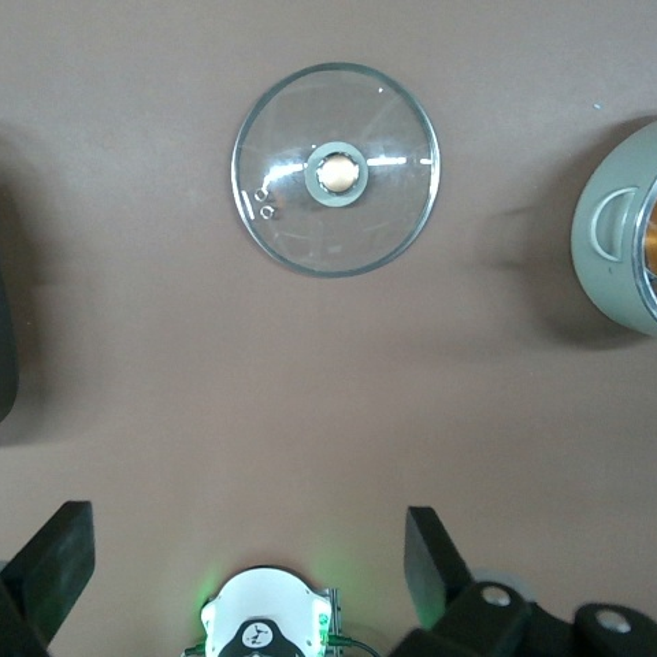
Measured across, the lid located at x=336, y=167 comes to 24.1 centimeters.
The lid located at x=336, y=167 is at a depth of 56.8 centimeters.
